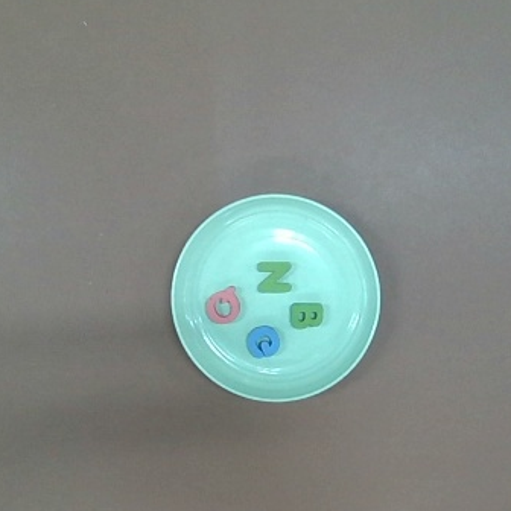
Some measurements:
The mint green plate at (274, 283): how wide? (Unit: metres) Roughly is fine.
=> roughly 0.20 m
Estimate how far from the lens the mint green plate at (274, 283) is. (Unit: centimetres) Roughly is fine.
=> The camera is 58 cm from the mint green plate at (274, 283).
